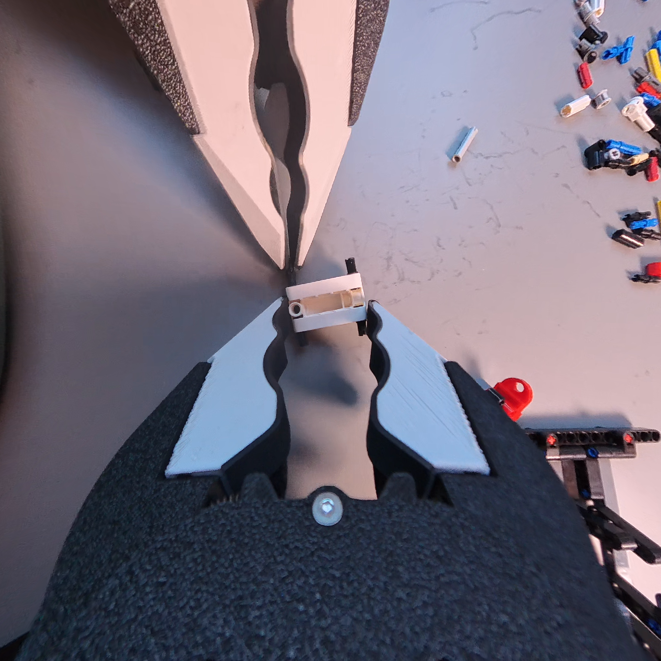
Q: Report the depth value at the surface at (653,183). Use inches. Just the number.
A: 7.4
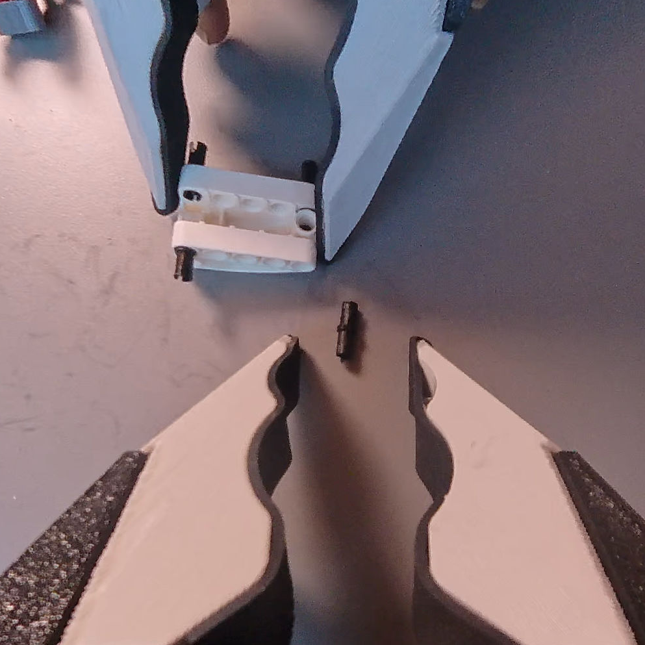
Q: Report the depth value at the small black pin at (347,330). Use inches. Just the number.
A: 6.0
